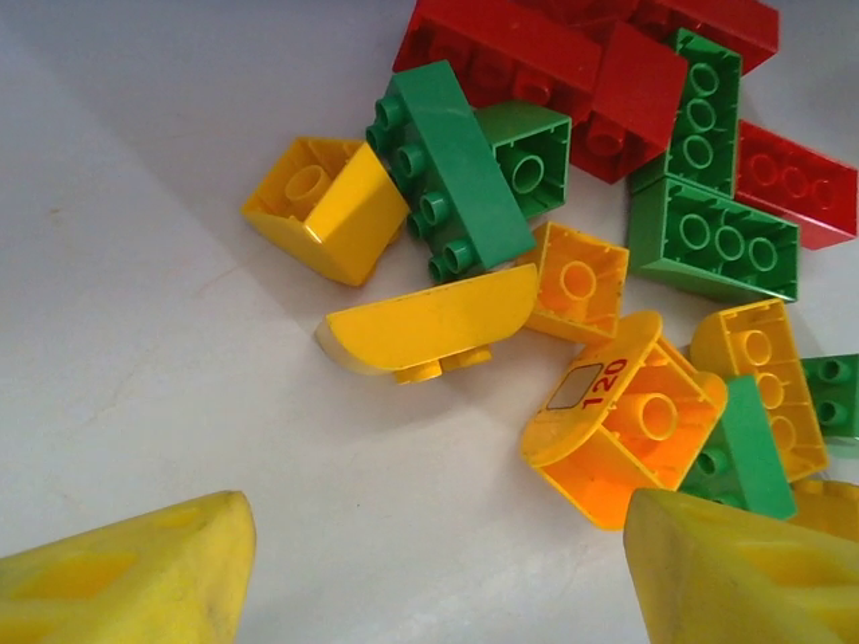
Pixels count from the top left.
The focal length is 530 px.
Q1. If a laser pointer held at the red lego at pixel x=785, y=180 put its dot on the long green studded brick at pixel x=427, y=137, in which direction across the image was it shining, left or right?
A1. Left

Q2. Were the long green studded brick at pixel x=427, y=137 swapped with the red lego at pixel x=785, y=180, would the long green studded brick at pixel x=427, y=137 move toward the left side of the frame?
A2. No

